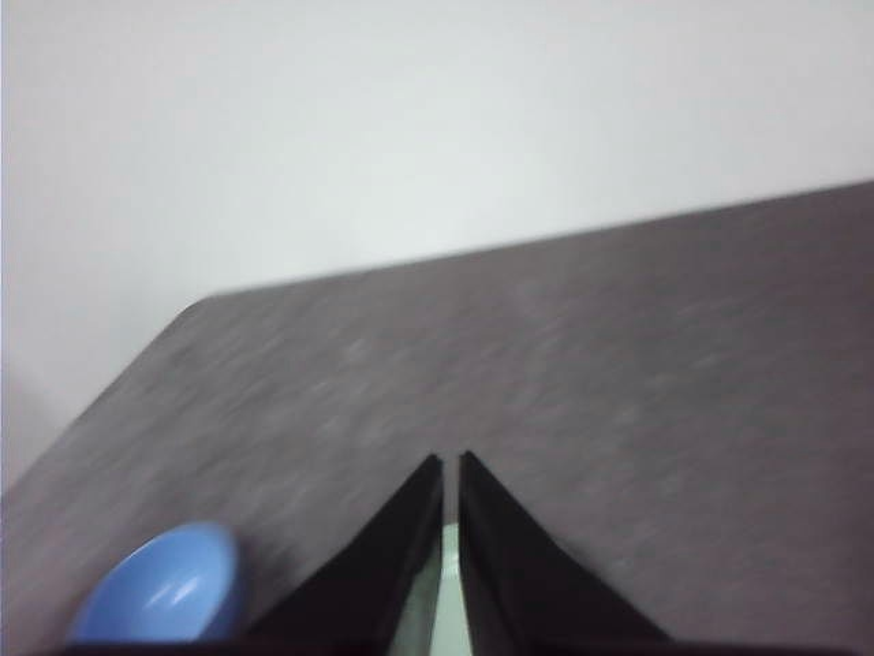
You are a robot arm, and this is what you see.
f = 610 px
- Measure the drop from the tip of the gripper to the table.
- about 30.3 cm
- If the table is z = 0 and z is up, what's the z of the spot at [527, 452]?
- about 0.0 cm
